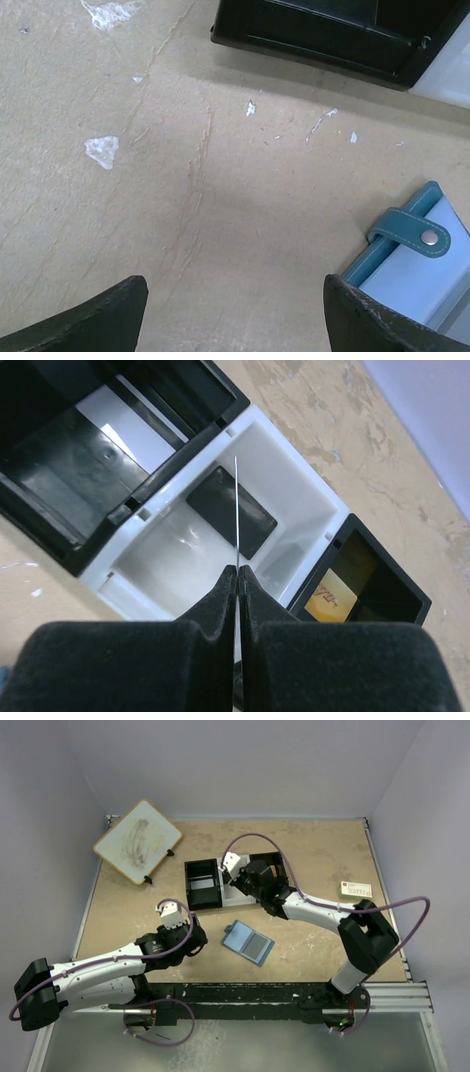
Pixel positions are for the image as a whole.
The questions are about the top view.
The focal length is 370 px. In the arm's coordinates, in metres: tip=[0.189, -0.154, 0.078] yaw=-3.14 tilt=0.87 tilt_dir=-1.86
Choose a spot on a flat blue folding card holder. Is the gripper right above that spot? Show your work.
Flat blue folding card holder: at (440, 286)
Spot straight below the gripper: (200, 263)
Error right in the image: about 0.165 m
Error up in the image: about -0.021 m
Image right, in the arm's axes = (cos(yaw), sin(yaw)) = (cos(-3.14), sin(-3.14)) = (-1.000, -0.002)
Image up, in the arm's axes = (-sin(yaw), cos(yaw)) = (0.002, -1.000)
Move = error right * image right + error up * image up = 0.165 * (-1.000, -0.002) + (-0.021) * (0.002, -1.000) = (-0.165, 0.021) m
Target = tip + move = (0.189, -0.154) + (-0.165, 0.021) = (0.024, -0.133) m
Length of the move = sqrt((-0.165)^2 + 0.021^2) = 0.166 m
Lined up (within 0.02 m)? 0.166 >= 0.02, so no
